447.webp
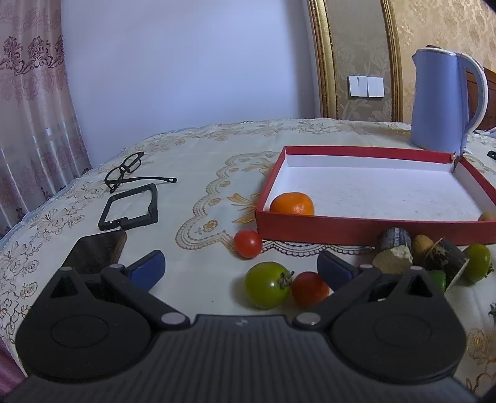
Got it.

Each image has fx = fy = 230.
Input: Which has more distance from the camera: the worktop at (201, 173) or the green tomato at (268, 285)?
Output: My answer is the worktop.
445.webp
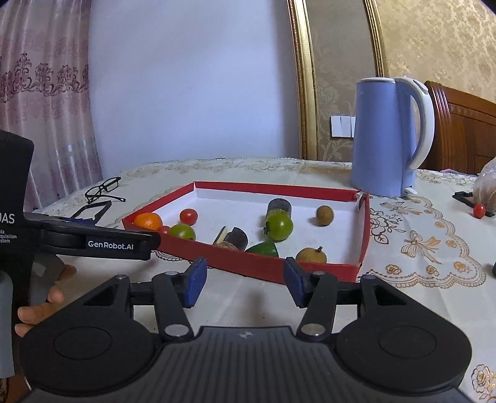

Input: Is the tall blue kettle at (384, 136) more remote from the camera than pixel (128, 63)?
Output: No.
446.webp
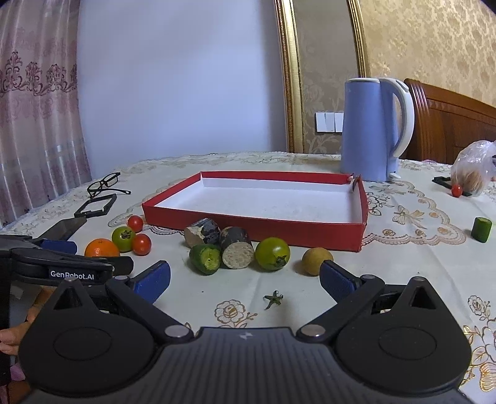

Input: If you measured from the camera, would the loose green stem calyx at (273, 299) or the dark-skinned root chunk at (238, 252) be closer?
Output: The loose green stem calyx is closest.
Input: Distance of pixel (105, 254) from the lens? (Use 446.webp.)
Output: It's 22 centimeters away.
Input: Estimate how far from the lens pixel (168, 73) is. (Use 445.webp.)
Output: It's about 102 centimeters away.
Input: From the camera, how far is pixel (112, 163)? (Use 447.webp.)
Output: Estimated at 58 centimeters.
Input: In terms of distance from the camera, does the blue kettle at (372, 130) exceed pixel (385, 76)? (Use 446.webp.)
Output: No.
